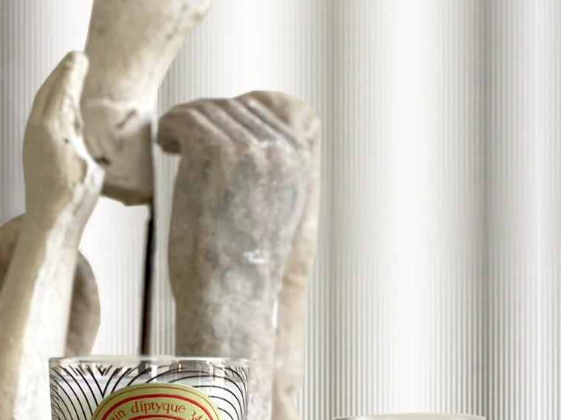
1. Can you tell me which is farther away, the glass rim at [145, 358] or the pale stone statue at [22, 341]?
pale stone statue
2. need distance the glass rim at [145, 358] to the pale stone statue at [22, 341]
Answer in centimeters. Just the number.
19.4
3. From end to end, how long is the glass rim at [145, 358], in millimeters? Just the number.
72
